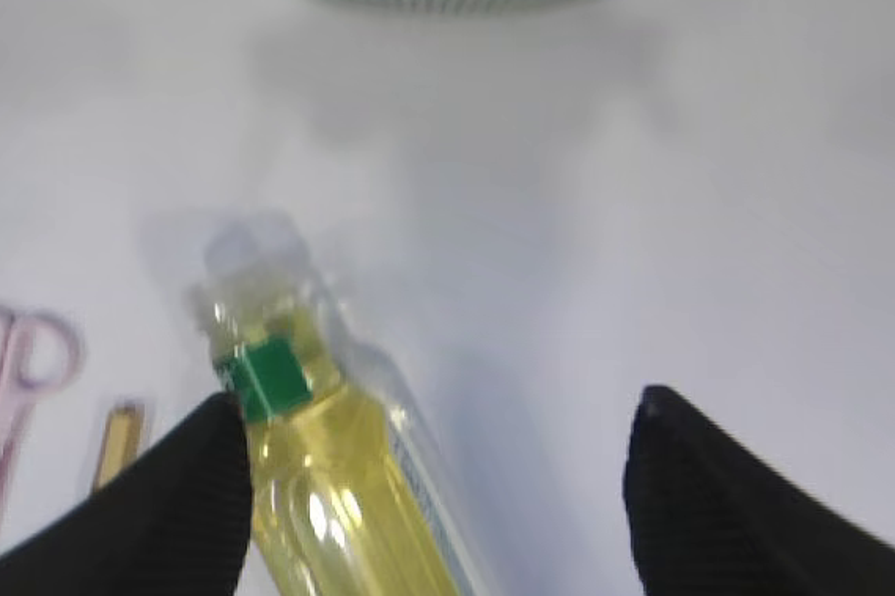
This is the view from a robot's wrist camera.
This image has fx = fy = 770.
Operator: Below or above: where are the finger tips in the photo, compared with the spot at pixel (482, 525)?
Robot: The finger tips appear above the spot at pixel (482, 525) in the photo.
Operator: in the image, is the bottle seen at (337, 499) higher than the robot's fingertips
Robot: No.
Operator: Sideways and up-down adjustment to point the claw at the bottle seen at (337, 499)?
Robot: Jog 3.3 centimeters to the left and 12.0 centimeters down.
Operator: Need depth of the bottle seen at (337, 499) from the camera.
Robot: Somewhere near 27.3 centimeters.
